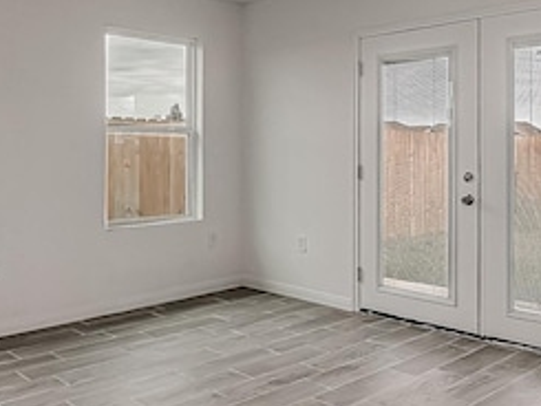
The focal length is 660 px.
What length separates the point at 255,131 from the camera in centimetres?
590

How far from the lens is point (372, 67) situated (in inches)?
198

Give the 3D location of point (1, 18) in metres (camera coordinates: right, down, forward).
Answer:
(-1.86, -1.27, 4.34)

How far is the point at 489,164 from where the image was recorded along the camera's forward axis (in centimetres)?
441

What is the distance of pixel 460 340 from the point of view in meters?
4.53

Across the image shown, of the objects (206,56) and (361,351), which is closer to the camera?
(361,351)

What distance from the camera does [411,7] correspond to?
4.72 m

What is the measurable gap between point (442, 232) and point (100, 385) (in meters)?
2.51

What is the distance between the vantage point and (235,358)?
162 inches

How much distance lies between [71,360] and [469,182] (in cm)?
281

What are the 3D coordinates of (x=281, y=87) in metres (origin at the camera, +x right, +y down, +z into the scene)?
(0.08, -1.02, 5.65)

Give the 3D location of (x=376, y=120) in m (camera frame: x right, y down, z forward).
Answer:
(0.80, -0.65, 5.05)

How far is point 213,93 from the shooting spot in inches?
227

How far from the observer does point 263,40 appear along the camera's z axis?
5757 mm

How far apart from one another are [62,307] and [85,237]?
54 centimetres

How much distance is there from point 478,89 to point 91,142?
2812 mm

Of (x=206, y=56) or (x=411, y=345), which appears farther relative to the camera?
(x=206, y=56)

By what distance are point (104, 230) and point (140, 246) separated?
1.18ft

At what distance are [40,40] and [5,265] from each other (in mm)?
1610

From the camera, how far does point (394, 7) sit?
482cm
